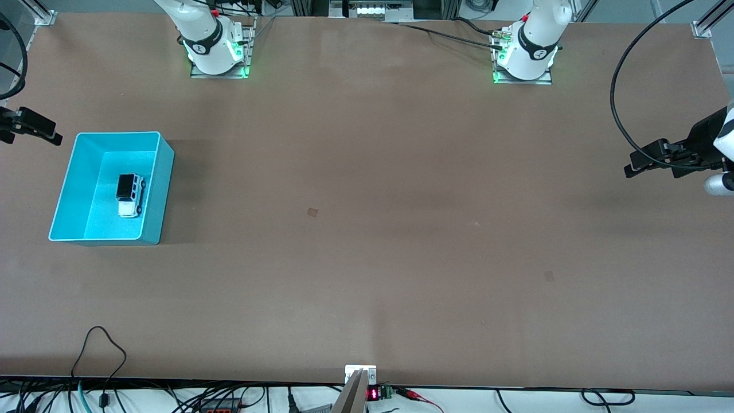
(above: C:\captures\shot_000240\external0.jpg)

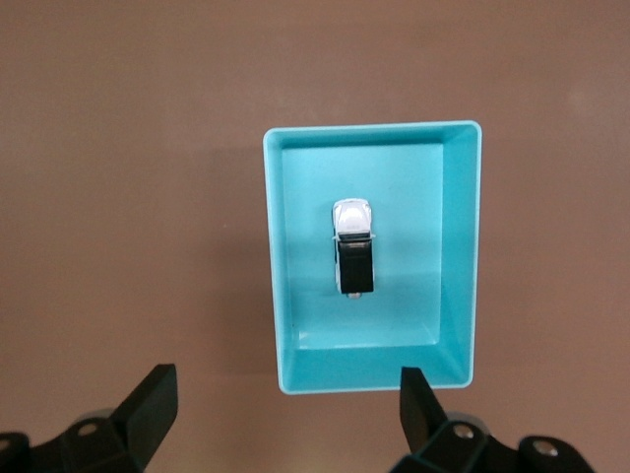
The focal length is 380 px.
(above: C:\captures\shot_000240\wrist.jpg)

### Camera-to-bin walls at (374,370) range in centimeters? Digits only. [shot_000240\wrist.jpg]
50.5

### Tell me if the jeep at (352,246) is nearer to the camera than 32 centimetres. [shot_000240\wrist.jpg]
No

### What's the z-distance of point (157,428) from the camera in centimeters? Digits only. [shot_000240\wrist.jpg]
13.2

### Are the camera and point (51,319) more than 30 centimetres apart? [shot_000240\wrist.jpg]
Yes

